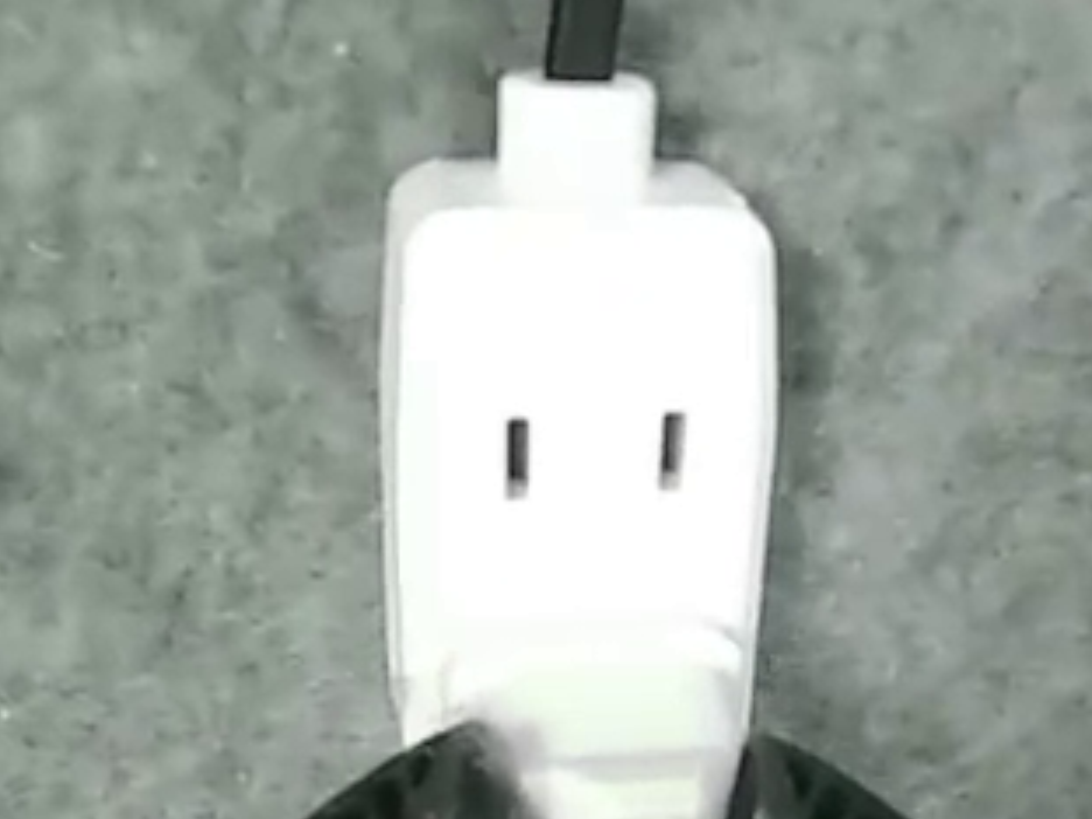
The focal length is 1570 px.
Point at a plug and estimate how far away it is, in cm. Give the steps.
Pixel: (575, 390)
Opposite edges: (386, 554), (764, 554)
Apparent size = 764 - 386 = 378 px
Actual size ≈ 3.3 cm
Depth = focal length * actual size / apparent size = 1570 * 3.3 / 378 = 13.7 cm
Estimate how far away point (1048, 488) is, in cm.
14.8
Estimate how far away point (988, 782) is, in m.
0.16
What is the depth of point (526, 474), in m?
0.14
